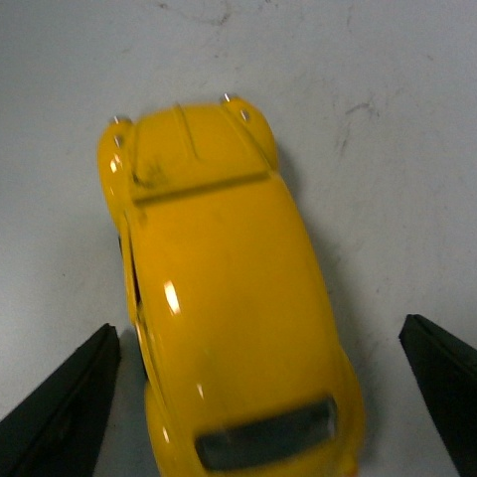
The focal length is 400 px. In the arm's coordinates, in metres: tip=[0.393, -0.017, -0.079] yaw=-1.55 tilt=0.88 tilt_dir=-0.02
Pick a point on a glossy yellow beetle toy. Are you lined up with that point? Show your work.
Glossy yellow beetle toy: pixel (226, 298)
Spot straight below the gripper: (242, 332)
Gap right in the image ~ -0.007 m
Gap up in the image ~ 0.003 m
Image right, in the arm's axes = (cos(yaw), sin(yaw)) = (cos(-1.55), sin(-1.55)) = (0.021, -1.000)
Image up, in the arm's axes = (-sin(yaw), cos(yaw)) = (1.000, 0.021)
Move = gap right * image right + gap up * image up = -0.007 * (0.021, -1.000) + 0.003 * (1.000, 0.021) = (0.003, 0.007) m
Target = tip + move = (0.393, -0.017) + (0.003, 0.007) = (0.396, -0.010) m
Distance to move = sqrt(0.003**2 + 0.007**2) = 0.008 m
Lined up (within 0.02 m)? 0.008 < 0.02, so yes
